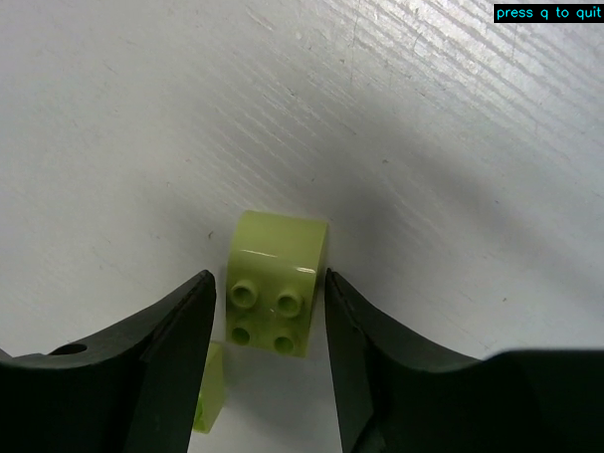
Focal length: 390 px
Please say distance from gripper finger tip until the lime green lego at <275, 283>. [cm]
Around 1.7 cm to the lime green lego at <275, 283>.
